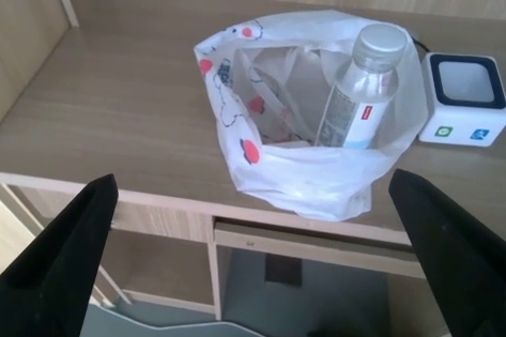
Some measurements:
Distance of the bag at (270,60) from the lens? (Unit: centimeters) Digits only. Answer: 54.9
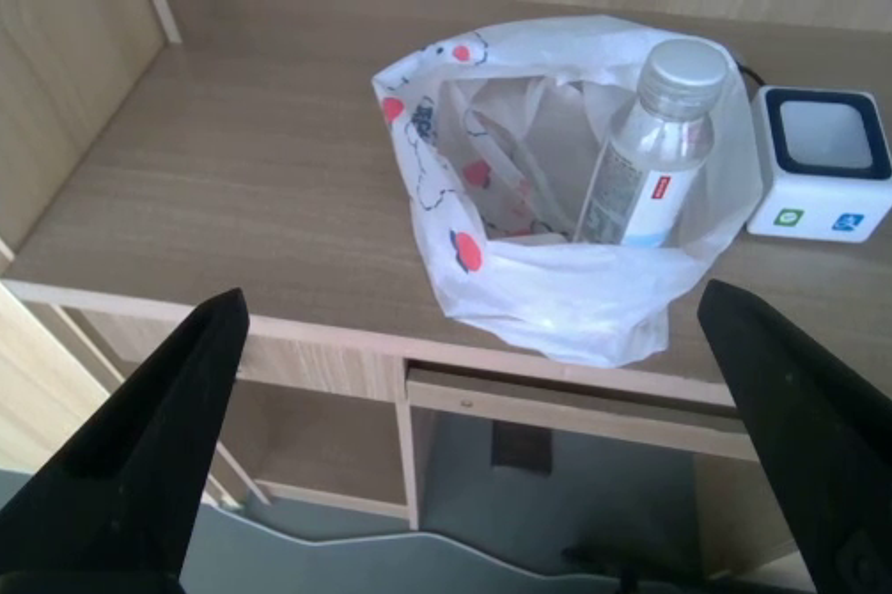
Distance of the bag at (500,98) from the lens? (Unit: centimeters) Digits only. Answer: 54.8
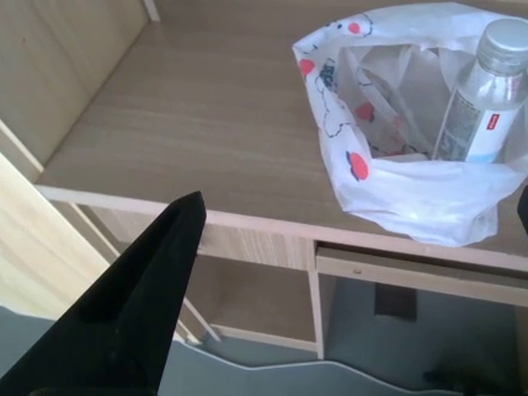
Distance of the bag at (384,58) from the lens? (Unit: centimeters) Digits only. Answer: 54.6
